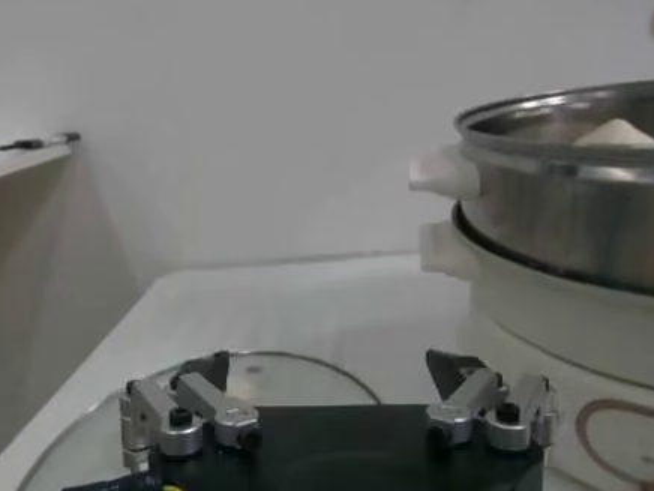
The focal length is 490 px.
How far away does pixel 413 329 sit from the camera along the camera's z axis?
1.712ft

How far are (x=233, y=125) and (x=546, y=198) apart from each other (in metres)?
0.495

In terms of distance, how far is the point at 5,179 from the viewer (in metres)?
0.719

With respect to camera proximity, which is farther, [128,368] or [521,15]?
[521,15]

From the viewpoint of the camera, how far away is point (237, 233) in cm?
72.5

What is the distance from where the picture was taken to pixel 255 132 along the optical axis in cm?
67.5

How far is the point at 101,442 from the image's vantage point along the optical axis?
15.81 inches

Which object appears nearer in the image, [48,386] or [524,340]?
[524,340]

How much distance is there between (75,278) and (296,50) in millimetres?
492

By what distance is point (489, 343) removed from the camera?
0.354 metres

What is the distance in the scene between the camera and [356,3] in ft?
2.013

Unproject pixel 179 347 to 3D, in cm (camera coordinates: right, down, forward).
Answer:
(-16.3, 11.2, 53.5)

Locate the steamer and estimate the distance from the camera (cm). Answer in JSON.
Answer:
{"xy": [629, 218], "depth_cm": 24.0}

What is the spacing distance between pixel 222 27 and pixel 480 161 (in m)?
0.459

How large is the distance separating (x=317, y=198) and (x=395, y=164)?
0.118m

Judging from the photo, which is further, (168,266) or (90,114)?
(168,266)

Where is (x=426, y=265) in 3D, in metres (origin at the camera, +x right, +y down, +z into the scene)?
(0.072, 0.014, 0.364)

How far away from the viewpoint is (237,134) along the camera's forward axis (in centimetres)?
67.7
